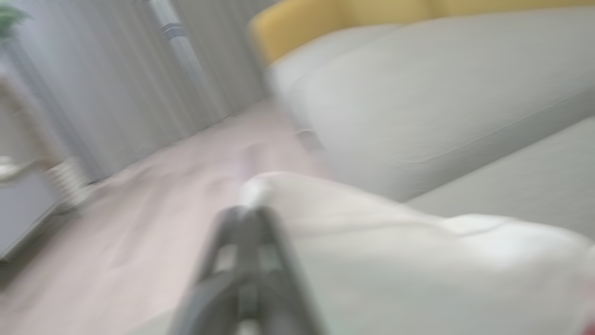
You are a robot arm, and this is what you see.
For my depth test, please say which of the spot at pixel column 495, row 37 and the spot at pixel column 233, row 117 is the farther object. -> The spot at pixel column 233, row 117
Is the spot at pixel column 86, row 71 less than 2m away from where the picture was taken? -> No
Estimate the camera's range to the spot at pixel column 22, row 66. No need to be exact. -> 3.3m
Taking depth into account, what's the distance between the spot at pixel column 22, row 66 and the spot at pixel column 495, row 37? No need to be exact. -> 3.8m
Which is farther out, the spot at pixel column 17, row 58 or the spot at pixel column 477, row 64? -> The spot at pixel column 17, row 58
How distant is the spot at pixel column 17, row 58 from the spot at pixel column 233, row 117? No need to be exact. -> 2.0m
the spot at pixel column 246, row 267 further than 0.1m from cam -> No
